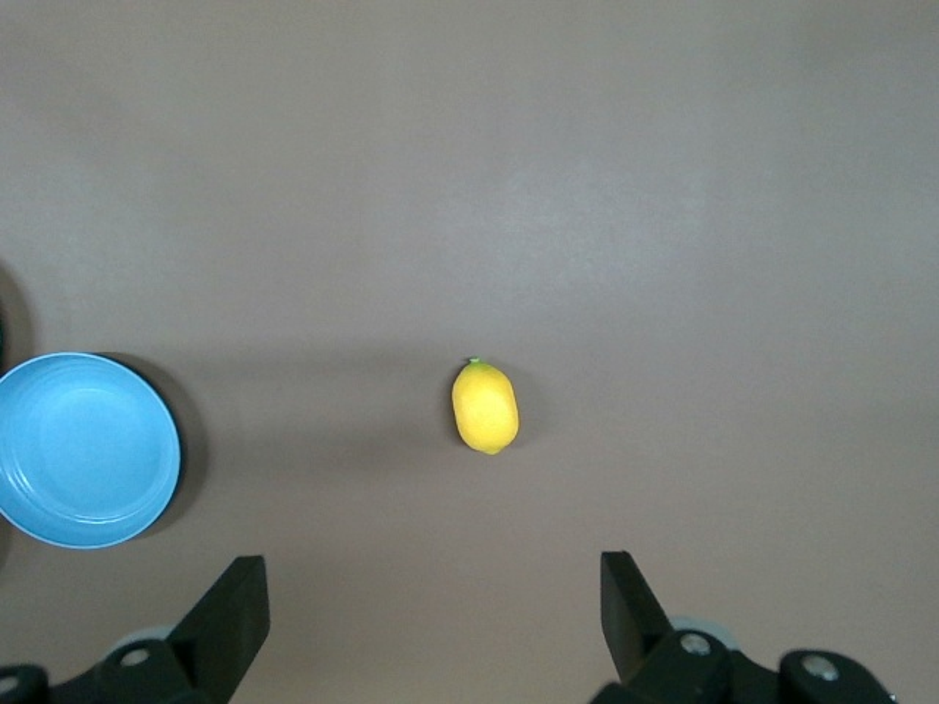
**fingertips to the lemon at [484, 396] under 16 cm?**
No

